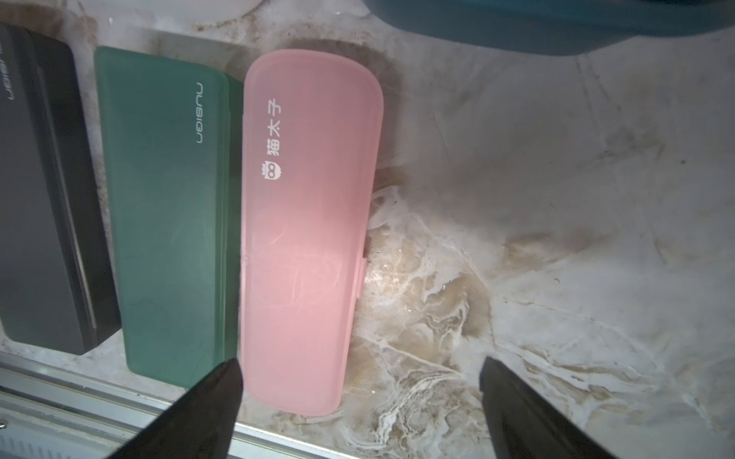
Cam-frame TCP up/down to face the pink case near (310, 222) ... up
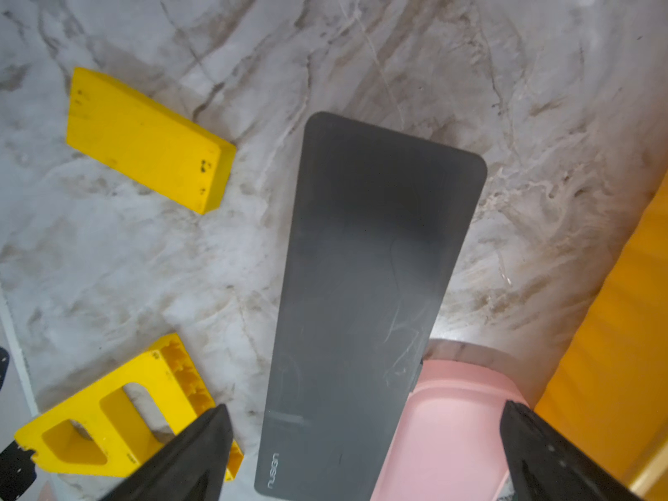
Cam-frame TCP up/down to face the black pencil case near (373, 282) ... up
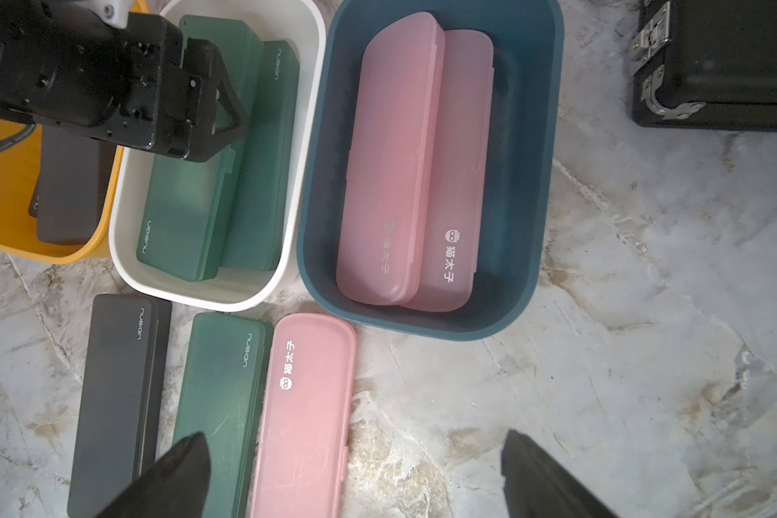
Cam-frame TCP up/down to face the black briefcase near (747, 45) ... up
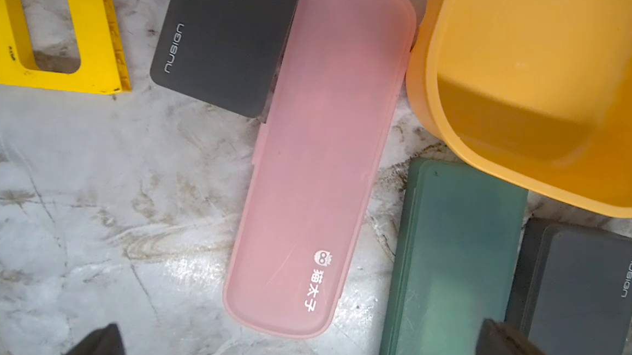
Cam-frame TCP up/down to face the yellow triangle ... up
